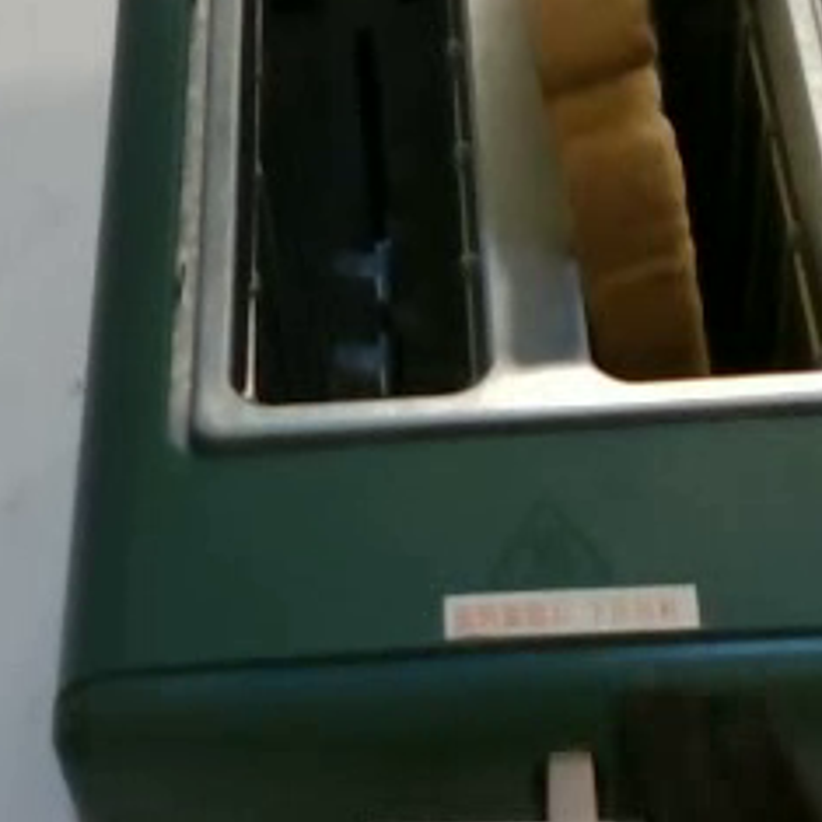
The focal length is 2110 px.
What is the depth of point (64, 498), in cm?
47.5
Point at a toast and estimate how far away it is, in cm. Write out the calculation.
Location: (596, 26)
Endpoints: (528, 22), (649, 3)
Size in pixels = √((649 - 528)² + (22 - 3)²) = 122 px
Actual size ≈ 1.5 cm
Depth = focal length × actual size / size in pixels = 2110 × 1.5 / 122 = 25.9 cm
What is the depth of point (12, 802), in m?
0.426
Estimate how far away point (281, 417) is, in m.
0.277
